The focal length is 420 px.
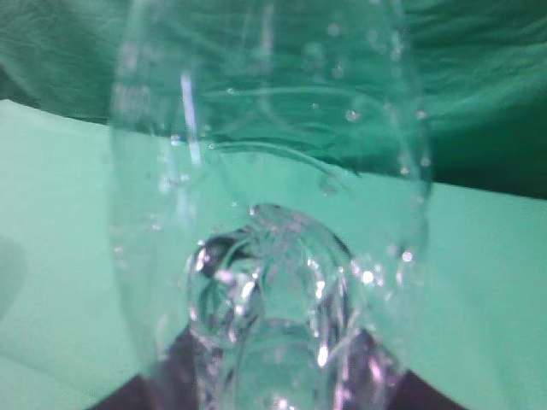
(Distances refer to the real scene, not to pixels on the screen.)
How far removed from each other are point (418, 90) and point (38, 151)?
48.2 centimetres

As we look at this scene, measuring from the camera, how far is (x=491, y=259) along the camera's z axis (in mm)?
328

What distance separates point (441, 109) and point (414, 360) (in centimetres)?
27.6

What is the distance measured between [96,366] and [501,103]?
1.343 ft

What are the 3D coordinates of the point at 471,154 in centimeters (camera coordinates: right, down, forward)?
(20.5, -3.7, 44.2)

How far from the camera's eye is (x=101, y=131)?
61.6 cm

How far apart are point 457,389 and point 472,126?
28.0 centimetres

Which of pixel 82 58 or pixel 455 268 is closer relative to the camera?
pixel 455 268

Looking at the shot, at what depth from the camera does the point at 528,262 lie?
32.1 cm

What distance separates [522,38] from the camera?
15.00 inches

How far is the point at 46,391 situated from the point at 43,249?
0.156 metres

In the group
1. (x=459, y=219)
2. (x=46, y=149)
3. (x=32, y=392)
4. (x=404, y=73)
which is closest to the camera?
(x=32, y=392)

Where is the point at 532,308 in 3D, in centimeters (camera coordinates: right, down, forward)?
(17.1, 7.9, 28.0)

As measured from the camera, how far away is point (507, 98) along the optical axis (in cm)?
40.5

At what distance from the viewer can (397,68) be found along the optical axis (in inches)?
17.24

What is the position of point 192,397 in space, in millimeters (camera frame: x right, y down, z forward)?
(-13, 34, 69)

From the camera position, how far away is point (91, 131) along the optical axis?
0.621 m

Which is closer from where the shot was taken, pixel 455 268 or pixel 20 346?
pixel 20 346

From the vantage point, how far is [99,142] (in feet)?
1.908

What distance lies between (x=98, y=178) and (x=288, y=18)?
27.8cm

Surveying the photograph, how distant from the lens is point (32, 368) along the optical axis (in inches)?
10.33

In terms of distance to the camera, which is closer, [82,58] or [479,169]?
[479,169]

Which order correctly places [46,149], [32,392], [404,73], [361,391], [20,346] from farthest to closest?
[46,149]
[404,73]
[20,346]
[32,392]
[361,391]
